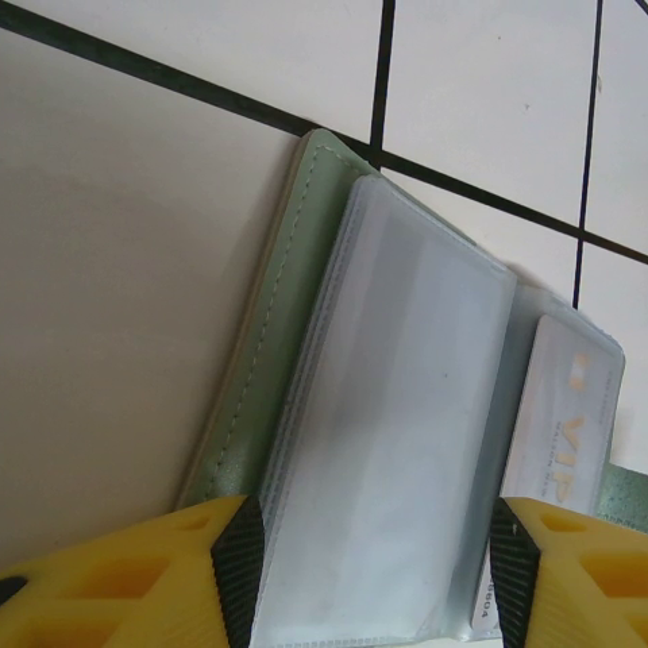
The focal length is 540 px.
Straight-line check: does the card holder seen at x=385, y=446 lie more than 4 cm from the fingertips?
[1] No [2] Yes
[1] No
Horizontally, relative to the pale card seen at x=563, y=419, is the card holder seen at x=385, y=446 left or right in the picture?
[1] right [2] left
[2] left
